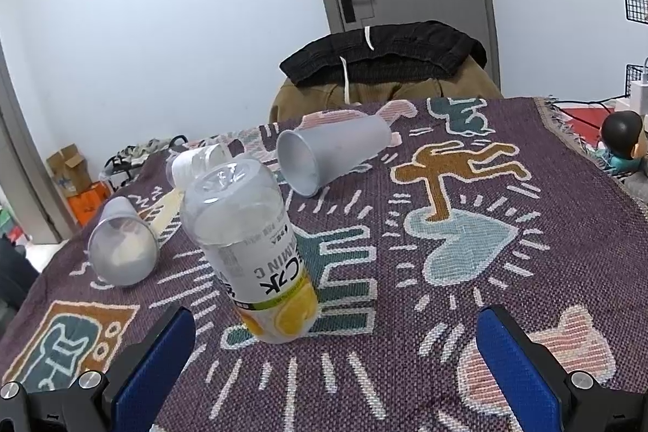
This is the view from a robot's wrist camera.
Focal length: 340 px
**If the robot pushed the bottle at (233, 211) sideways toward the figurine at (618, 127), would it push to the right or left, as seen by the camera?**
right

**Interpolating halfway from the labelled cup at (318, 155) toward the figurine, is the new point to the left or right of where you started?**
right

